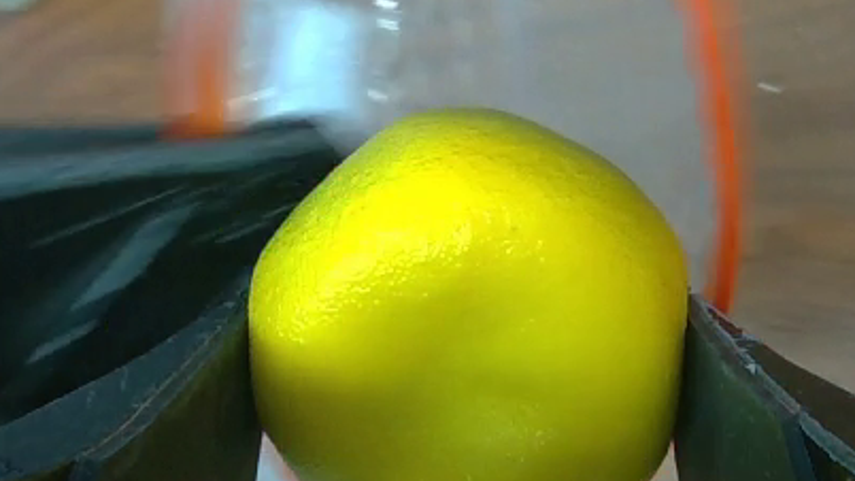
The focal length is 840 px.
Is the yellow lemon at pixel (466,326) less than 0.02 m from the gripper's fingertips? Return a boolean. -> False
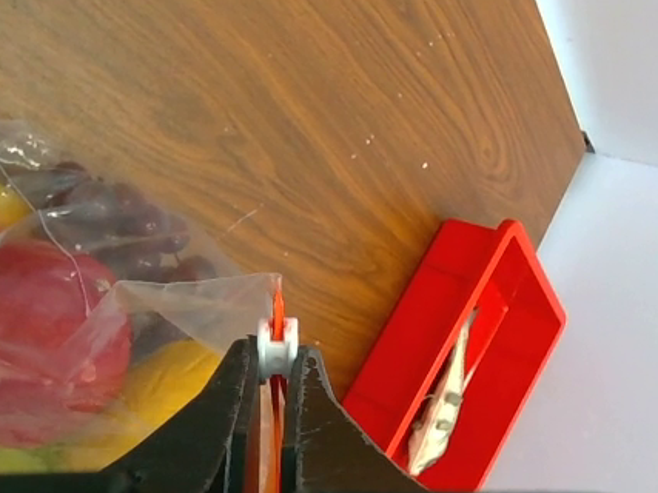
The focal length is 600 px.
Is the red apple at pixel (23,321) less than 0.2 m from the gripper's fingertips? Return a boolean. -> True
